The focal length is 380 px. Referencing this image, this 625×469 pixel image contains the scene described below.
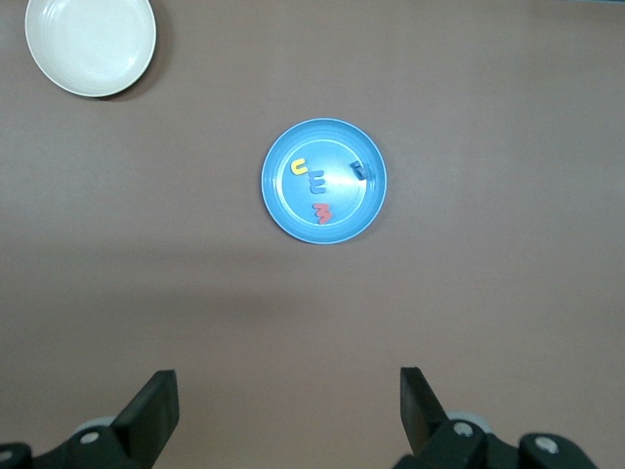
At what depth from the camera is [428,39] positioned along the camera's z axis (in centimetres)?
60.0

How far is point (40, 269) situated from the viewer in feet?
2.053

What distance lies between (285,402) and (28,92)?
66.1 centimetres

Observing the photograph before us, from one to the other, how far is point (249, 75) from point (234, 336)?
42.8 cm

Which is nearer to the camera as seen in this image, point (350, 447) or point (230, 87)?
point (230, 87)

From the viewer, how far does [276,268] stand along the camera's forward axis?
627 mm

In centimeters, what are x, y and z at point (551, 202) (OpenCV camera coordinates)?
(39.1, -5.5, 62.0)

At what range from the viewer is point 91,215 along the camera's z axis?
0.619 metres

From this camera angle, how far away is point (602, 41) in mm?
600

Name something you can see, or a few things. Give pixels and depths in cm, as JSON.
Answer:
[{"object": "blue plate", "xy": [347, 205], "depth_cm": 61.6}, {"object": "empty beige plate", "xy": [91, 44], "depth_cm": 59.4}]

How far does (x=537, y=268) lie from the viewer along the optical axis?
62.8 cm

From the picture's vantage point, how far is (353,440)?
64.9cm

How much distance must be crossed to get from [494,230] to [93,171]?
66.7 centimetres

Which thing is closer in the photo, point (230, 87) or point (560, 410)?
point (230, 87)

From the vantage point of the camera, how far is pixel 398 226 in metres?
0.622

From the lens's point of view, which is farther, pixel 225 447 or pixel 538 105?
pixel 225 447

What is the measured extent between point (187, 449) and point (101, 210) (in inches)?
17.11

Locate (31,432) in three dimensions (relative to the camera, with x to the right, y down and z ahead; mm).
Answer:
(-488, 339, 647)
